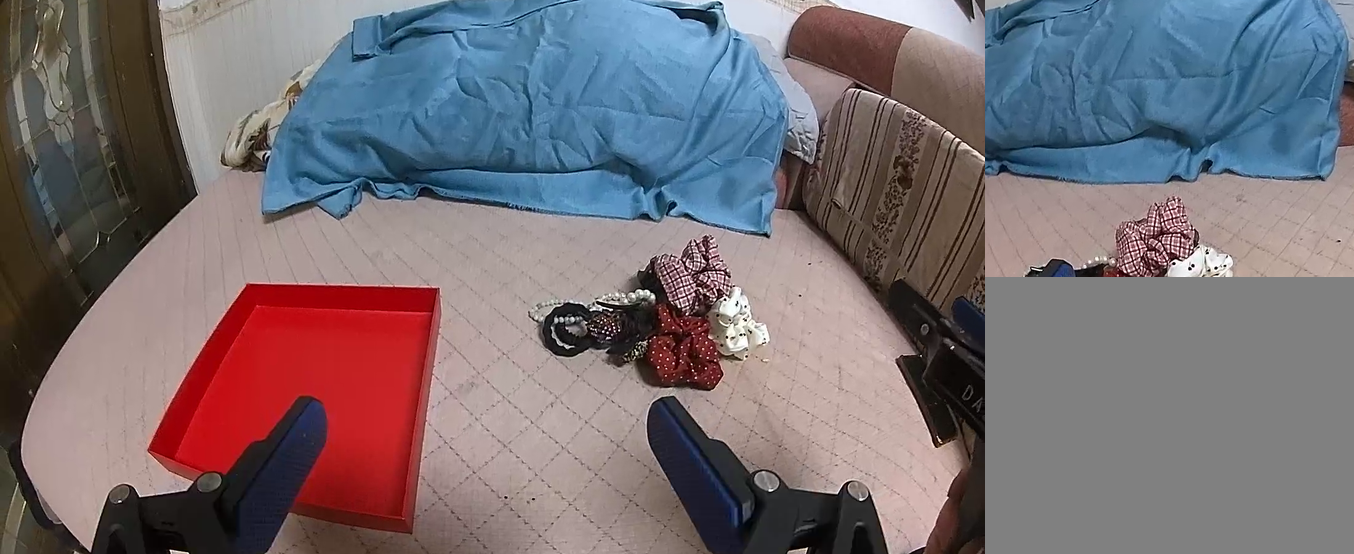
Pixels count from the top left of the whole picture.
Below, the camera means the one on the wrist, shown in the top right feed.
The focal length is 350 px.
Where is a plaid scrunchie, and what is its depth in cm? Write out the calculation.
Position in the image: (1154, 236)
Edge pixels: (1114, 267), (1189, 221)
Span in pixels = sqrt((1189 - 1114)**2 + (267 - 221)**2) = 88 px
True span ~ 9.3 cm
Depth = focal length * true span / span in pixels = 350 * 9.3 / 88 = 37.0 cm
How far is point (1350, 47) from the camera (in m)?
0.61
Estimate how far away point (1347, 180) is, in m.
0.56
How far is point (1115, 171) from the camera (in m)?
0.59
